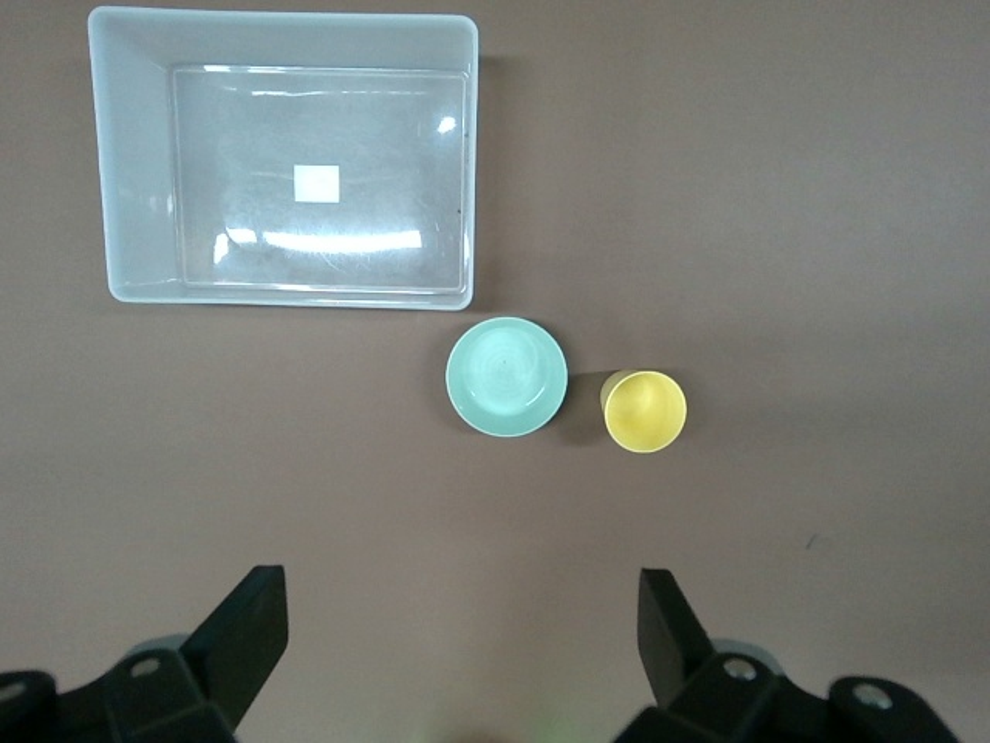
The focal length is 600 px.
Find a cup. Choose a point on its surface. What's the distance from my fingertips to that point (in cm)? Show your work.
Where the fingertips would meet: pixel (462, 605), depth ≈ 16.4 cm
Cup: pixel (642, 412), depth ≈ 59.9 cm
Forward = object depth − fingertip depth = 59.9 − 16.4 = 43.5 cm
Right of the fingertips ≈ 15.3 cm
Down from the fingertips ≈ -2.8 cm
Distance = √(forward² + right² + down²) = √(43.5² + 15.3² + (-2.8)²) = 46.2 cm
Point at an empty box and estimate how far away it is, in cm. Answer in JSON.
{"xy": [133, 186], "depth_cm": 54.3}
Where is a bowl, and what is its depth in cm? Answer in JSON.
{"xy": [506, 376], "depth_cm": 63.6}
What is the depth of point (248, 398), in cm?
63.8
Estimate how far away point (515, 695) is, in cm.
69.5
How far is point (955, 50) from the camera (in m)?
0.583
